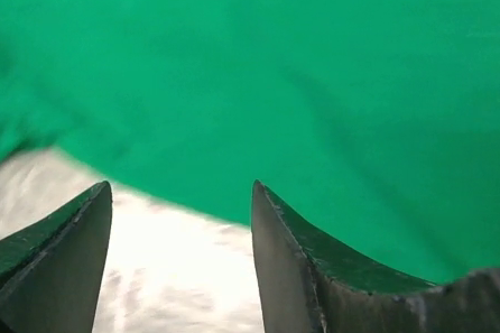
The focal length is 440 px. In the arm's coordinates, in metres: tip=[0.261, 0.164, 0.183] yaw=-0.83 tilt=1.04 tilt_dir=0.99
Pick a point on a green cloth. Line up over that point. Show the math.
Green cloth: pixel (326, 36)
Spot straight below the gripper: (287, 193)
Gap right in the image: about 0.031 m
Gap up in the image: about 0.109 m
Image right, in the arm's axes = (cos(yaw), sin(yaw)) = (cos(-0.83), sin(-0.83)) = (0.675, -0.738)
Image up, in the arm's axes = (-sin(yaw), cos(yaw)) = (0.738, 0.675)
Move = gap right * image right + gap up * image up = 0.031 * (0.675, -0.738) + 0.109 * (0.738, 0.675) = (0.101, 0.051) m
New position = tip + move = (0.261, 0.164) + (0.101, 0.051) = (0.362, 0.215) m
Distance to move = sqrt(0.101^2 + 0.051^2) = 0.113 m
Lined up to begin with (within 0.02 m)? 0.113 >= 0.02, so no
